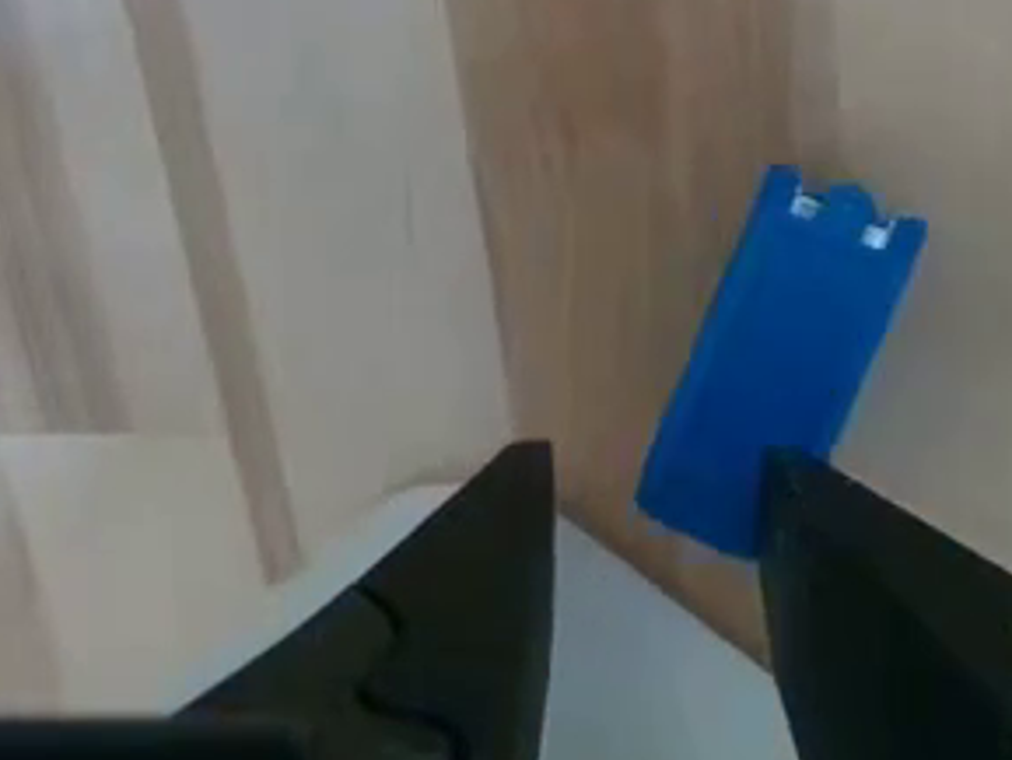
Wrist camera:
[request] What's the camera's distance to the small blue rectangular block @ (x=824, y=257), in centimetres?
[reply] About 10.8 cm
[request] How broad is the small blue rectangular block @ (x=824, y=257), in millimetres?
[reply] About 16 mm
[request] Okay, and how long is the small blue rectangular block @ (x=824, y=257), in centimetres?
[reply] About 3.8 cm
